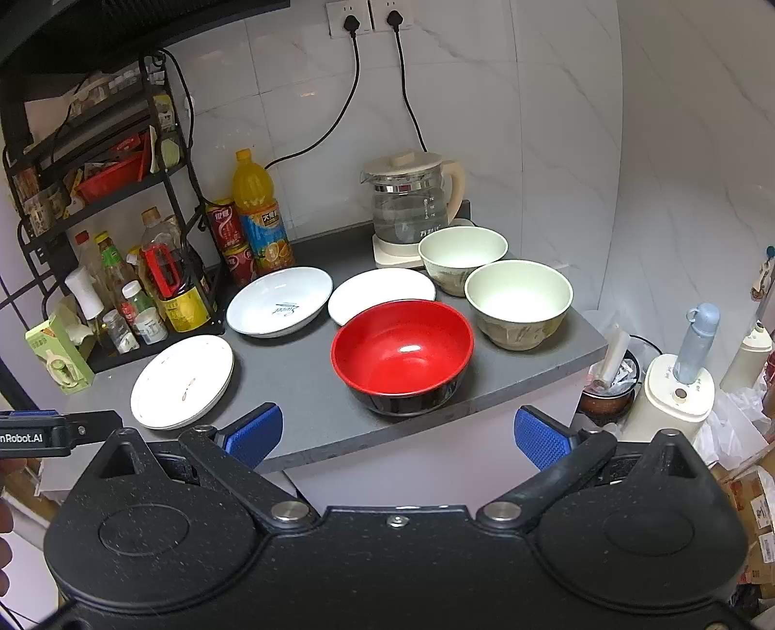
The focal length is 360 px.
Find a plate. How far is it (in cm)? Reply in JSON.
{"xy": [187, 379], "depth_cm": 51.4}
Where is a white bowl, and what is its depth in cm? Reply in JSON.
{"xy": [284, 300], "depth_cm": 65.3}
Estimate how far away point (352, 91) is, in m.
0.625
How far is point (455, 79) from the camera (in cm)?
65.6
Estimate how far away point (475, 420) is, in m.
0.458
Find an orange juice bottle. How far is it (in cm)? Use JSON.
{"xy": [251, 184], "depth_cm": 60.1}
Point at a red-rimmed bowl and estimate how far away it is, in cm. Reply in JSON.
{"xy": [402, 357], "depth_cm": 47.3}
